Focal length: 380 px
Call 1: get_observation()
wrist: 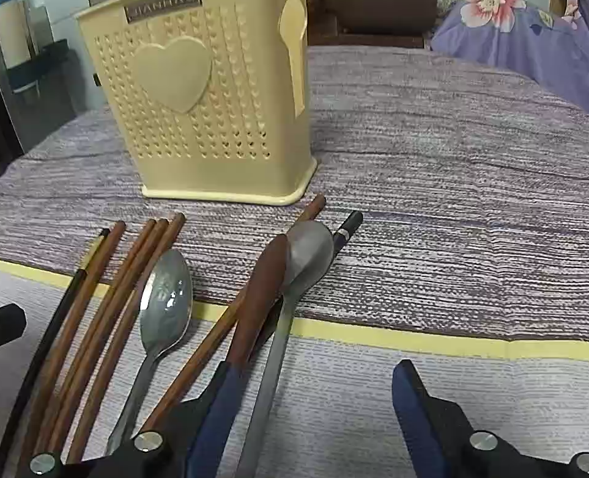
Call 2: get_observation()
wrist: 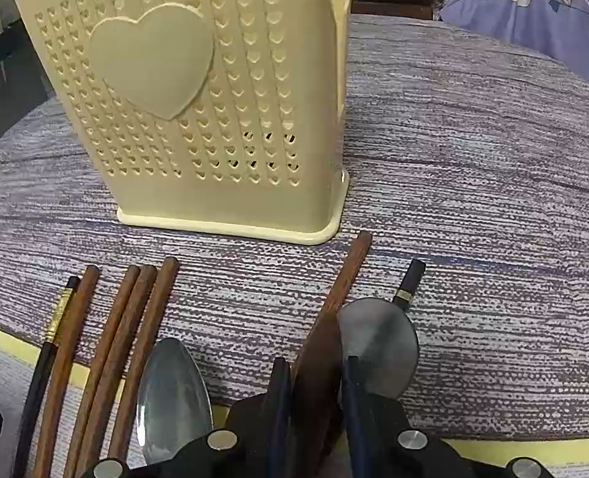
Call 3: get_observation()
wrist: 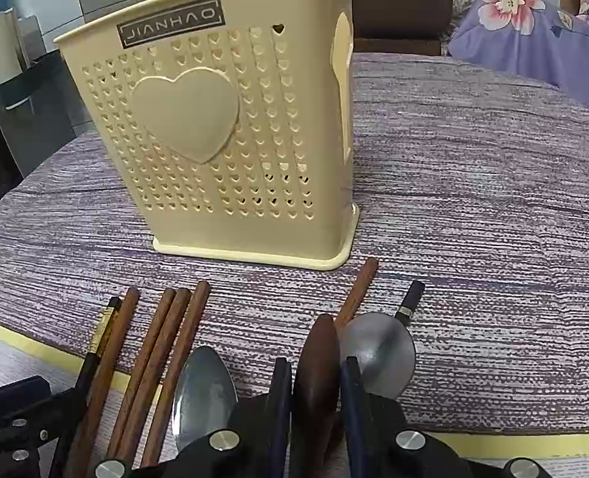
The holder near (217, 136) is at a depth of 17 centimetres.
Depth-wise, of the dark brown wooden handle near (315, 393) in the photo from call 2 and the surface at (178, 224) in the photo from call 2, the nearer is the dark brown wooden handle near (315, 393) in the photo from call 2.
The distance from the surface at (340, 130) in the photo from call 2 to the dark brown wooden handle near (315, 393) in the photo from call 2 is 11 centimetres.
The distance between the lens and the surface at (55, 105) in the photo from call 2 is 38 centimetres.
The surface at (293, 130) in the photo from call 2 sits 14 centimetres from the camera.
